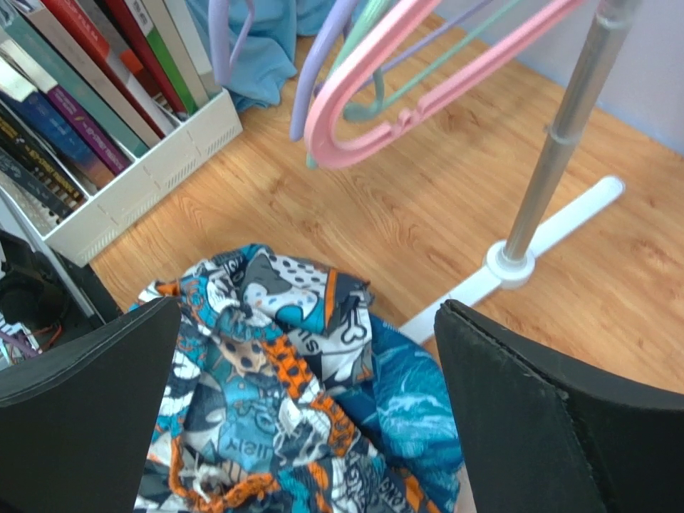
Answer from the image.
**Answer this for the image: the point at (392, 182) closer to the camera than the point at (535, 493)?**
No

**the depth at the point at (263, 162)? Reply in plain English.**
Seen from the camera, the point at (263, 162) lies at a depth of 70.2 cm.

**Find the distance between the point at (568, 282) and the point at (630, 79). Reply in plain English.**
The vector from the point at (568, 282) to the point at (630, 79) has a length of 29.4 cm.

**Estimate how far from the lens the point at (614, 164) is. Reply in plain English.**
The range from the camera to the point at (614, 164) is 65.9 cm.

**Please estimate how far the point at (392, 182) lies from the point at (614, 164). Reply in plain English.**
Measured in 3D, the distance from the point at (392, 182) to the point at (614, 164) is 30.2 cm.

